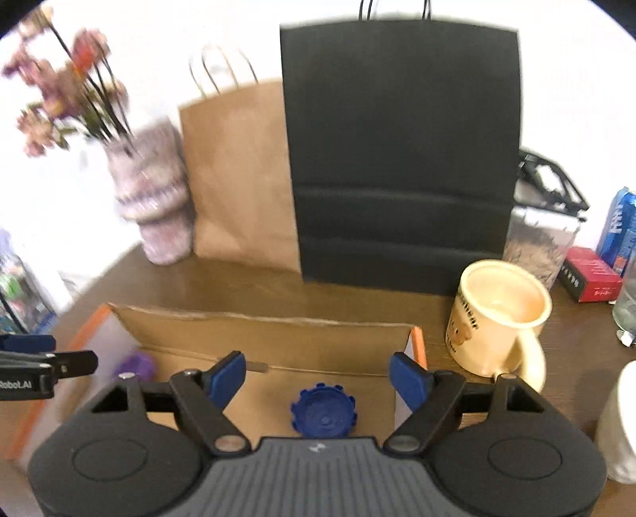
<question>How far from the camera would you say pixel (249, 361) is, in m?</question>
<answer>0.285 meters</answer>
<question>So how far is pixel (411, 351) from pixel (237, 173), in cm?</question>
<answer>31.9 centimeters</answer>
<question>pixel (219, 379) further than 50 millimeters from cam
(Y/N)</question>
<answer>Y</answer>
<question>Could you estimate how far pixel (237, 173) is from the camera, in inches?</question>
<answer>14.8 inches</answer>
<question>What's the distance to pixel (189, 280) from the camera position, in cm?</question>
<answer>42.7 centimeters</answer>
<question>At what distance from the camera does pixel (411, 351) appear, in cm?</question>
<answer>21.0 centimeters</answer>
